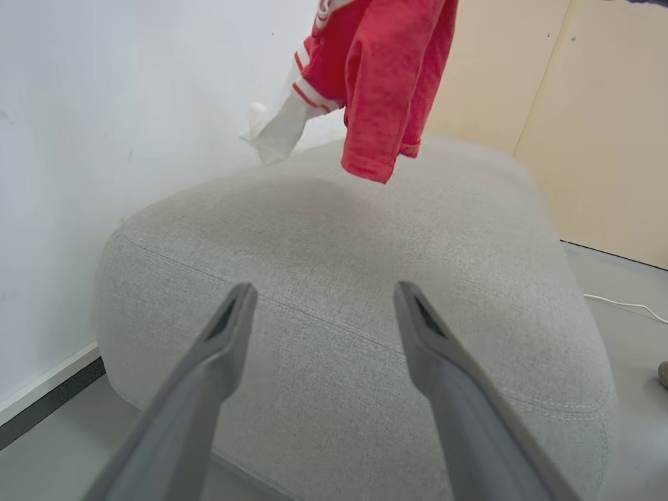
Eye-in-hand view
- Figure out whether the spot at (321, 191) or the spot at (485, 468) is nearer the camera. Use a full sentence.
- In the comparison between the spot at (485, 468) and the spot at (321, 191), the closer to the camera is the spot at (485, 468).
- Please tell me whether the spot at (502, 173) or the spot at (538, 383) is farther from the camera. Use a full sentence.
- Of the spot at (502, 173) and the spot at (538, 383), the one farther from the camera is the spot at (502, 173).
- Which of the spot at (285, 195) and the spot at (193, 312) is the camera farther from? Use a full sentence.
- In this photo, of the spot at (285, 195) and the spot at (193, 312), the more distant one is the spot at (285, 195).
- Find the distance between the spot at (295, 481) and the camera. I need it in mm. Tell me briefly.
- The spot at (295, 481) sits 336 millimeters from the camera.
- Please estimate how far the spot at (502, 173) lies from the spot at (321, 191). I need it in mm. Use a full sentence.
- distance from the spot at (502, 173) to the spot at (321, 191) is roughly 448 millimeters
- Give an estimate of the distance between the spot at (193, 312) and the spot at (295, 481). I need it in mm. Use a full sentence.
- Between the spot at (193, 312) and the spot at (295, 481), the distance is 203 millimeters.
